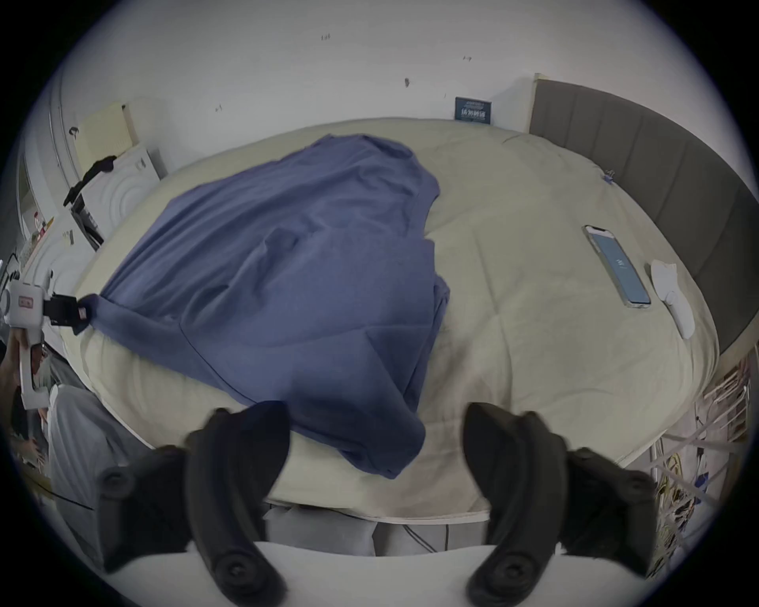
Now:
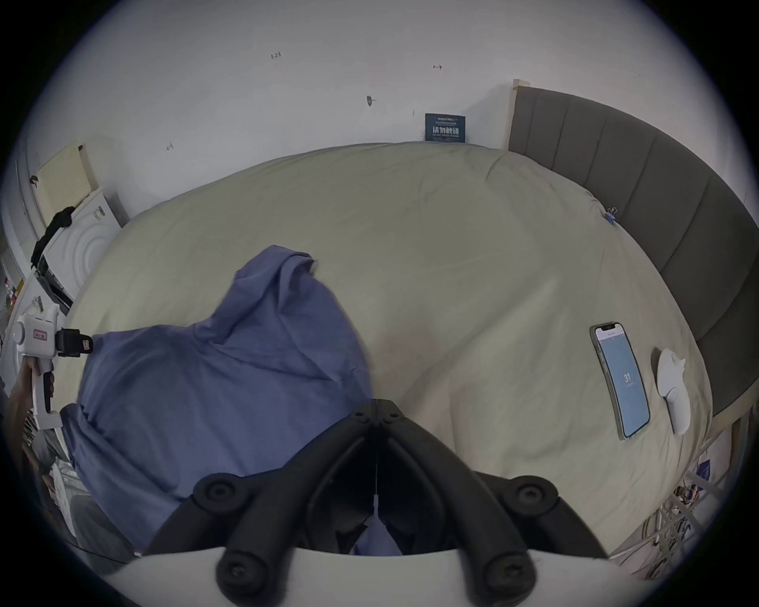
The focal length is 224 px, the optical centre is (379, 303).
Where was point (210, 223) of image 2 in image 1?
[267, 157]
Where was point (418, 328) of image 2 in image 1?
[444, 196]
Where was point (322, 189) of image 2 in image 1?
hidden
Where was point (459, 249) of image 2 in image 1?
[476, 169]
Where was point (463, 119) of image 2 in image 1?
[489, 104]
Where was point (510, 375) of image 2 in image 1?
[515, 226]
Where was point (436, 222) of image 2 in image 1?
[459, 156]
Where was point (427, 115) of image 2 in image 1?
[457, 99]
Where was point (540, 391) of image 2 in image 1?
[541, 241]
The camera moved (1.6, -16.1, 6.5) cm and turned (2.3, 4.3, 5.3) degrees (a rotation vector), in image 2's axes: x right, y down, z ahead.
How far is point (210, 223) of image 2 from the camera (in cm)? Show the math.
Same point in image 1: (267, 157)
Lens distortion: too large to triangulate
Depth by eye ≈ 39.5 cm
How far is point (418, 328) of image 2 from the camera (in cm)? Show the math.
Same point in image 1: (444, 196)
Lens distortion: too large to triangulate
Depth by eye ≈ 21.2 cm
